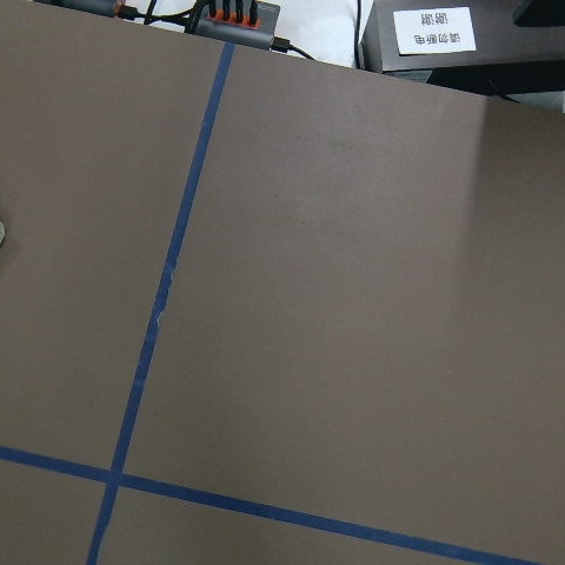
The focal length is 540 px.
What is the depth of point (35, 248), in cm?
47.4
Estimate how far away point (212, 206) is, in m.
0.48
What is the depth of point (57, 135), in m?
0.49
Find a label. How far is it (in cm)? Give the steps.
Position in the image: (436, 30)
Edges: (396, 33), (472, 28)
Size in the image = sqrt((472 - 396)^2 + (33 - 28)^2) = 76 px
Real size: about 7.9 cm
Distance from the camera = focal length * real size / size in the image = 540 * 7.9 / 76 = 56.1 cm
